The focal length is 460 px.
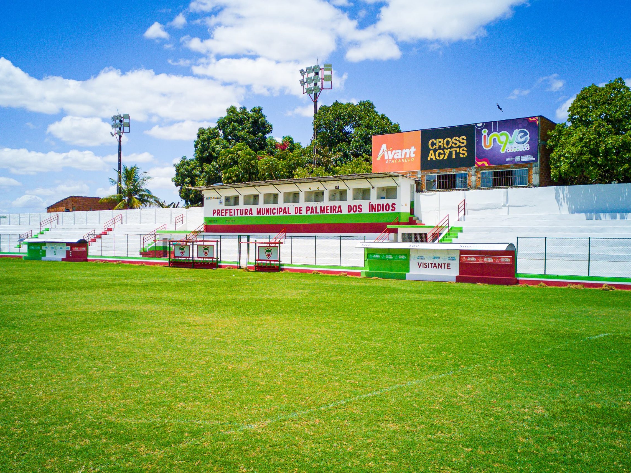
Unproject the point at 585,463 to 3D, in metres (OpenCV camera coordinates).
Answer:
(2.47, 2.08, 4.26)

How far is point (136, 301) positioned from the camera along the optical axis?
46.4 ft

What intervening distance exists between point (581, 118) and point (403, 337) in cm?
2871

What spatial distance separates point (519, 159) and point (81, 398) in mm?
35460

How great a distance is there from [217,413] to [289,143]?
58.3 meters

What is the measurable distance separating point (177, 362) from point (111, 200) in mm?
59358

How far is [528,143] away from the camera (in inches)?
1370

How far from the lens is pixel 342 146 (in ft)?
161

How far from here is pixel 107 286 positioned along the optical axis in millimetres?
18423

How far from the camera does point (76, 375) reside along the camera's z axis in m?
6.57

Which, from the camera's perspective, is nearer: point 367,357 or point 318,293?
point 367,357

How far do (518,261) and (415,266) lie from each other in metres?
5.45

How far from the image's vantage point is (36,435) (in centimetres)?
464

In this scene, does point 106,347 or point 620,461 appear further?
point 106,347

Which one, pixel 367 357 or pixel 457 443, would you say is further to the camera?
pixel 367 357

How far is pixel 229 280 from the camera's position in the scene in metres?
22.0

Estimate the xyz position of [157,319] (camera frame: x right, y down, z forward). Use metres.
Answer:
(-3.79, 1.99, 11.05)

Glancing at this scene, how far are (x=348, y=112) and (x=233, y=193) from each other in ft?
53.9

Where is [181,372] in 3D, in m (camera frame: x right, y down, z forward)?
(-1.98, 2.01, 6.81)

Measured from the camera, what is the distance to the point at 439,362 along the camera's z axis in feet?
24.6

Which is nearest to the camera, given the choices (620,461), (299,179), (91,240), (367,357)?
(620,461)

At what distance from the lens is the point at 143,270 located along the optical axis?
28172mm

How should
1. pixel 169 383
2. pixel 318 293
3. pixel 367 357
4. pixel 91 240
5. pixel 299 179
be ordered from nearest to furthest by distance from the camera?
pixel 169 383
pixel 367 357
pixel 318 293
pixel 299 179
pixel 91 240
